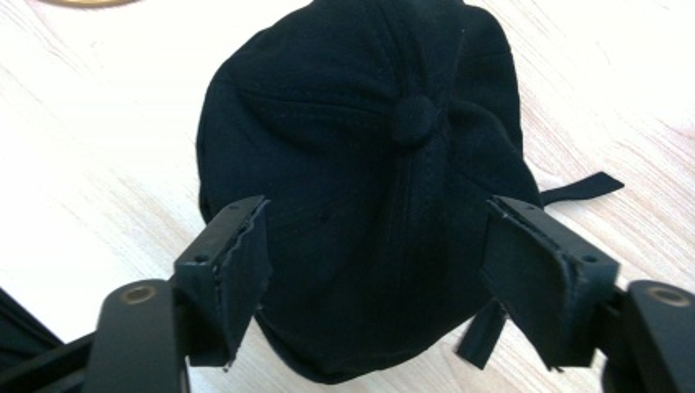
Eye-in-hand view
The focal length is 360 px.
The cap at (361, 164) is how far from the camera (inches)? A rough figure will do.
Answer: around 5 inches
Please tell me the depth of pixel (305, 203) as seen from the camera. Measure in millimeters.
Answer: around 134 millimeters
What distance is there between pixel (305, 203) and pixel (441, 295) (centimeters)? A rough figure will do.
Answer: around 6 centimeters
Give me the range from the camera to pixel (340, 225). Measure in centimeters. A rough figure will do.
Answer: around 13 centimeters
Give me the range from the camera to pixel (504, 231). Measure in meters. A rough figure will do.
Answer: around 0.09 meters
